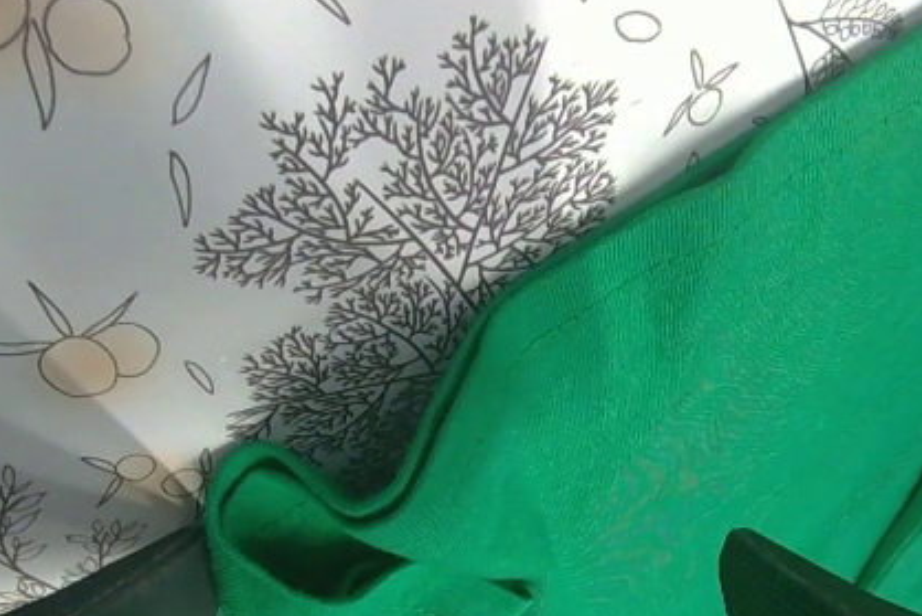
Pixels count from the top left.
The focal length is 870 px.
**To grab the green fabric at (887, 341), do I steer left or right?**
I'd say right.

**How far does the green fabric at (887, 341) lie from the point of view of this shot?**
The camera is 194 millimeters from the green fabric at (887, 341).

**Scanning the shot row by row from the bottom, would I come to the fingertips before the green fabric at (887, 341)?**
Yes.

